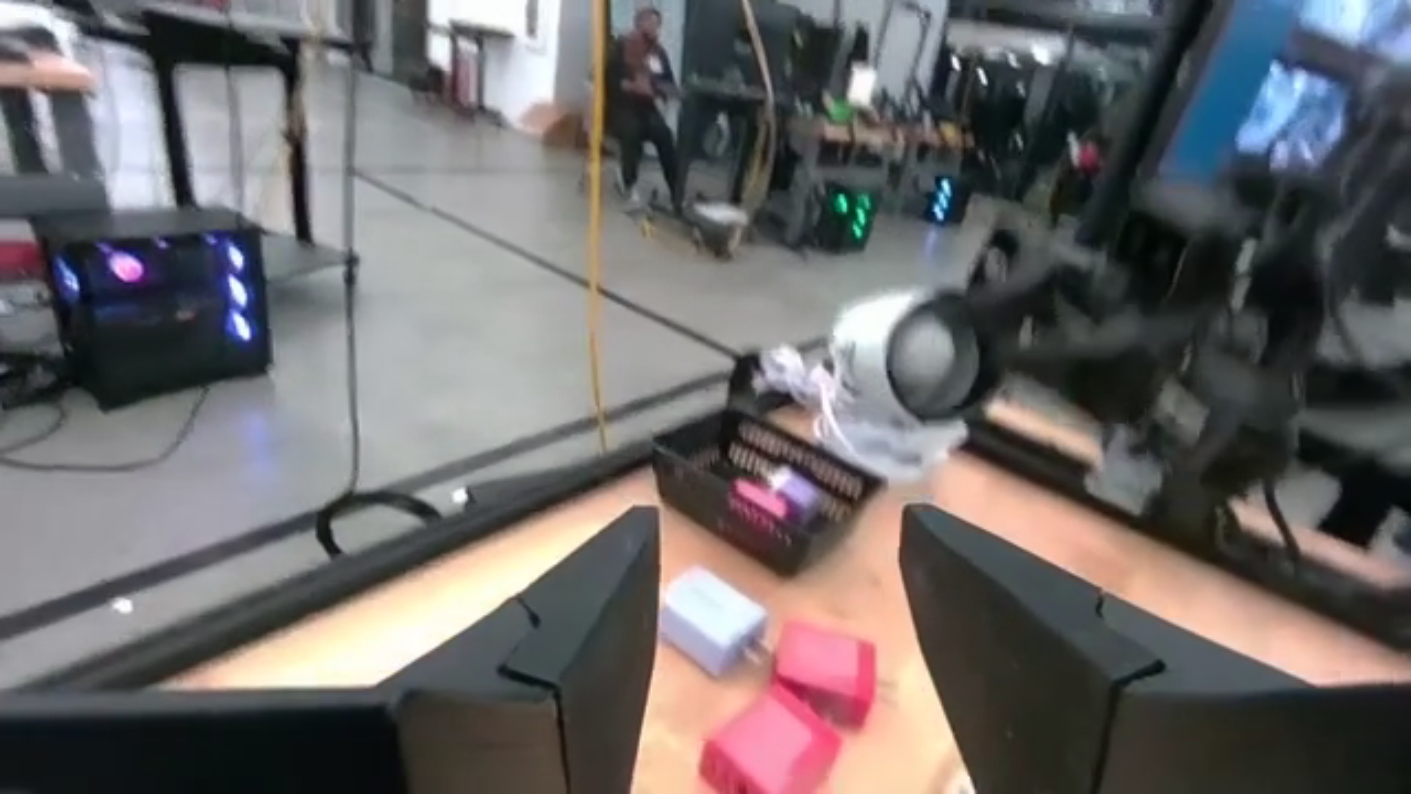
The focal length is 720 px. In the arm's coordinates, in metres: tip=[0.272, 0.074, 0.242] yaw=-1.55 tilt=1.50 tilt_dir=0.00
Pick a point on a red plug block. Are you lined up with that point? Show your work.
Red plug block: at (825, 660)
Spot straight below the gripper: below the picture
Gap right in the picture ≈ 0.103 m
Gap up in the picture ≈ 0.215 m
Picture right, in the arm's axes = (cos(yaw), sin(yaw)) = (cos(-1.55), sin(-1.55)) = (0.021, -1.000)
Picture up, in the arm's axes = (-sin(yaw), cos(yaw)) = (1.000, 0.021)
Move = gap right × picture right + gap up × picture up = 0.103 × (0.021, -1.000) + 0.215 × (1.000, 0.021) = (0.217, -0.098) m
New position = tip + move = (0.272, 0.074) + (0.217, -0.098) = (0.489, -0.024) m
Length of the move = √(0.217² + (-0.098)²) = 0.238 m
Lined up (within 0.02 m)? 0.238 ≥ 0.02, so no
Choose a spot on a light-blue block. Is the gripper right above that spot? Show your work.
Light-blue block: at (713, 620)
Spot straight below the gripper: below the picture
Gap right in the picture ≈ 0.040 m
Gap up in the picture ≈ 0.234 m
Picture right, in the arm's axes = (cos(yaw), sin(yaw)) = (cos(-1.55), sin(-1.55)) = (0.021, -1.000)
Picture up, in the arm's axes = (-sin(yaw), cos(yaw)) = (1.000, 0.021)
Move = gap right × picture right + gap up × picture up = 0.040 × (0.021, -1.000) + 0.234 × (1.000, 0.021) = (0.235, -0.035) m
New position = tip + move = (0.272, 0.074) + (0.235, -0.035) = (0.507, 0.039) m
Length of the move = √(0.235² + (-0.035)²) = 0.238 m
Lined up (within 0.02 m)? 0.238 ≥ 0.02, so no
